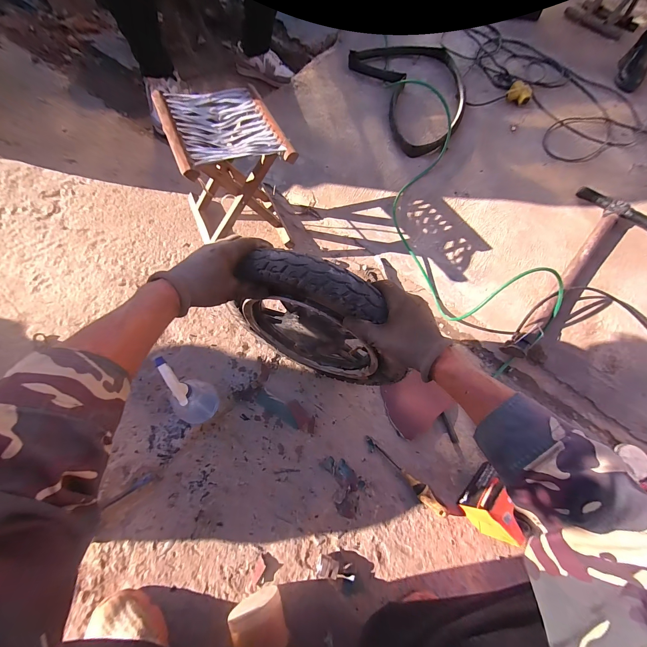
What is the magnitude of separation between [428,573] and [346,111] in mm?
1363

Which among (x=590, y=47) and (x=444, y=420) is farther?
(x=590, y=47)

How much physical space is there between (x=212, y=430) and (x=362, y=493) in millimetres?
351

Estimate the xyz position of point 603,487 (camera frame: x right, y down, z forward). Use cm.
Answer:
(23.7, 13.8, 23.4)

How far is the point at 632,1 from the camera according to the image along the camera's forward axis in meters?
1.224

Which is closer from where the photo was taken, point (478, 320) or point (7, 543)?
point (7, 543)

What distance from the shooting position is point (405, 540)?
0.558 metres

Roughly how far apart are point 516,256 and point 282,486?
0.903 meters

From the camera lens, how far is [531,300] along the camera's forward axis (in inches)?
31.72

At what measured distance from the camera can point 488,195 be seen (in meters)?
0.911

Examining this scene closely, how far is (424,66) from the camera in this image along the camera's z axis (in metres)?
1.100

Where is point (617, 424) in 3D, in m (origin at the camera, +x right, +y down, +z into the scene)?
(0.774, 0.265, 0.727)

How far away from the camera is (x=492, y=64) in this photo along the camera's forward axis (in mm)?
1080

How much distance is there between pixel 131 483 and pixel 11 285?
1.954ft

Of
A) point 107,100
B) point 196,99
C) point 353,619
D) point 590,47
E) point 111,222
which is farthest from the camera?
point 590,47

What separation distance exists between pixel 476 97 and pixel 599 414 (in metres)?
1.143

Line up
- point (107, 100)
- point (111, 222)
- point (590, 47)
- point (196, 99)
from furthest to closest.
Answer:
point (590, 47) → point (107, 100) → point (111, 222) → point (196, 99)

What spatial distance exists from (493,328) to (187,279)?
0.819 m

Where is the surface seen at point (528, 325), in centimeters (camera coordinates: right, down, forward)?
(55.9, 0.6, 75.4)

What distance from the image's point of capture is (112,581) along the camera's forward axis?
47.6cm

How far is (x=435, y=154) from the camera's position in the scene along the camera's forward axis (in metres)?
0.947

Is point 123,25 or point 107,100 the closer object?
point 123,25

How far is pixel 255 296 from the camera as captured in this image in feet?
1.349
